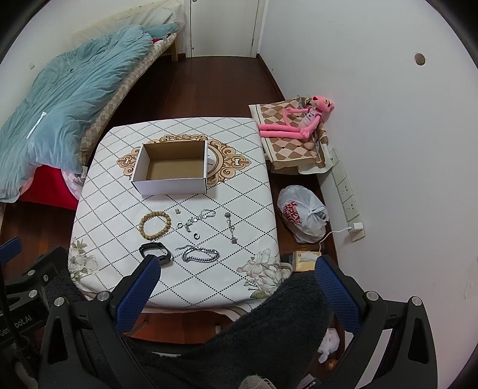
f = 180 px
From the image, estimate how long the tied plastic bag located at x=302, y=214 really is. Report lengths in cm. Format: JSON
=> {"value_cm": 31.1}
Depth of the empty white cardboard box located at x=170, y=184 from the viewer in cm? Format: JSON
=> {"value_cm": 40.0}
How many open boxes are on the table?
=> One
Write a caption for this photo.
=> A robot's gripper hovers over a table with an open box and several bracelets in a bedroom.
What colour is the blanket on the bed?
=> Light blue
